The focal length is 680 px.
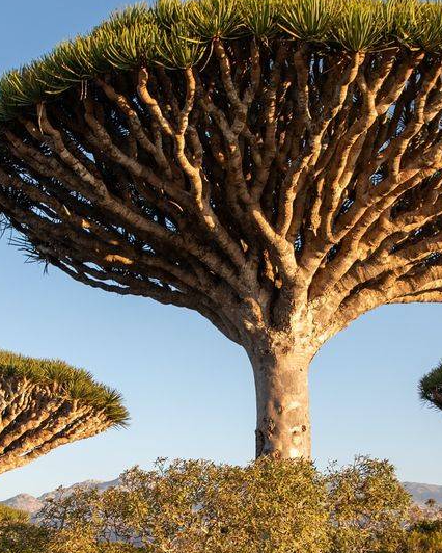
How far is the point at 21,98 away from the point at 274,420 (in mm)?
4639

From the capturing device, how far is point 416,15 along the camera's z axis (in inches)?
294

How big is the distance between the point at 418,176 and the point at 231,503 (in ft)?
15.2

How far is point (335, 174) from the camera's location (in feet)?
25.5

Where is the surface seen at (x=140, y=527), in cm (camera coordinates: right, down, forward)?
(-63, 195, 511)

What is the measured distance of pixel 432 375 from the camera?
20.3 m

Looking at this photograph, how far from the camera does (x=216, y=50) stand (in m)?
7.59

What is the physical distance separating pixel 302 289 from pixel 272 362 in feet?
3.10

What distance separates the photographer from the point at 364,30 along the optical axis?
23.4 ft

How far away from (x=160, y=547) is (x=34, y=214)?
5.45 m

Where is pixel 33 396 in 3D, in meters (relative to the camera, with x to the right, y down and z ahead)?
(-5.07, 3.26, 18.28)

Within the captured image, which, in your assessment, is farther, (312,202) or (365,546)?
(312,202)

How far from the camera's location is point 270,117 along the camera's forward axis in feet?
25.5

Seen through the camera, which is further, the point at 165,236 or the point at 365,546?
the point at 165,236

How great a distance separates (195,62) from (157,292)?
2972mm

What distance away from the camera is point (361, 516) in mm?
6380

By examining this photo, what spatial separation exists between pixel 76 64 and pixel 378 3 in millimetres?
3311

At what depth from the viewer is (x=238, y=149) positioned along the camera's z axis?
7735 mm

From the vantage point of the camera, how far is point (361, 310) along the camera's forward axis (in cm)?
868

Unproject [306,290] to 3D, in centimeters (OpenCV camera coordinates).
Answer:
(104, 18, 829)
